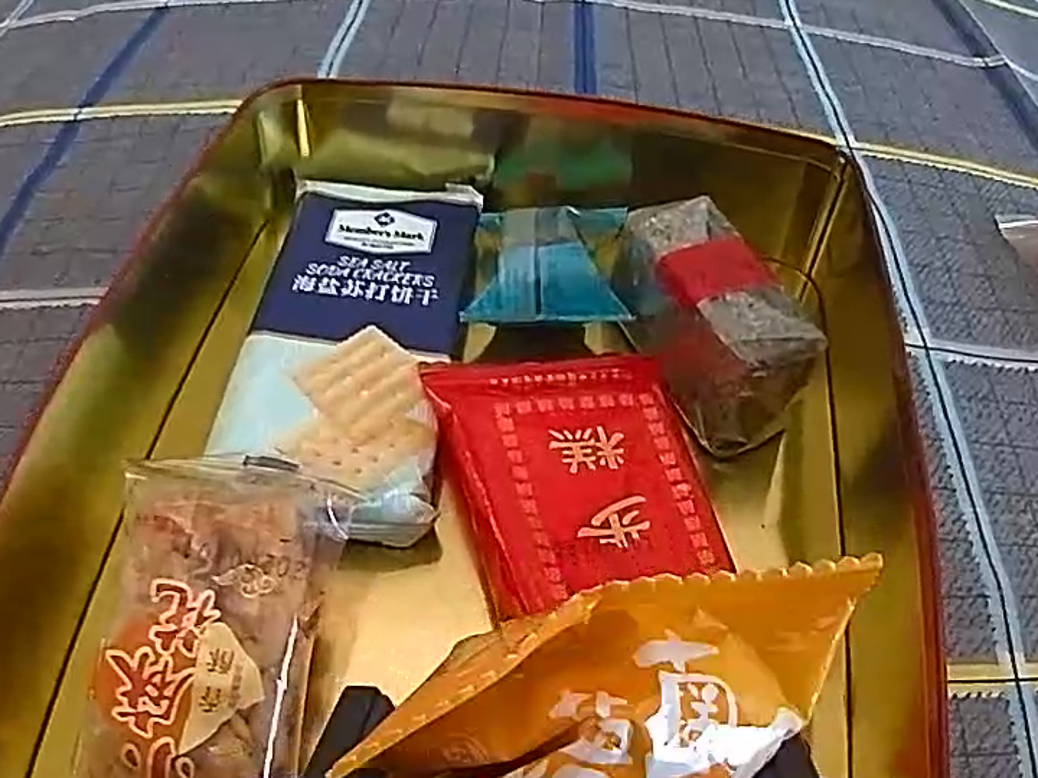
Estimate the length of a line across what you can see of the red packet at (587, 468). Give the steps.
Physical span ~ 5.6 cm
Edges: (457, 497), (689, 447)
Span in pixels = sqrt((689 - 457)**2 + (497 - 447)**2) = 237 px
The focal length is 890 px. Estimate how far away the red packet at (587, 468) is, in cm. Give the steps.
Depth = focal length * physical span / span in pixels = 890 * 5.6 / 237 = 21.0 cm
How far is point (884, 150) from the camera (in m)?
0.319
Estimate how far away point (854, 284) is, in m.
0.217
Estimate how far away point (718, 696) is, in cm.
9.4
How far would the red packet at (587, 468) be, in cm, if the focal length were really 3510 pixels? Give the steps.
Depth = focal length * physical span / span in pixels = 3510 * 5.6 / 237 = 82.9 cm
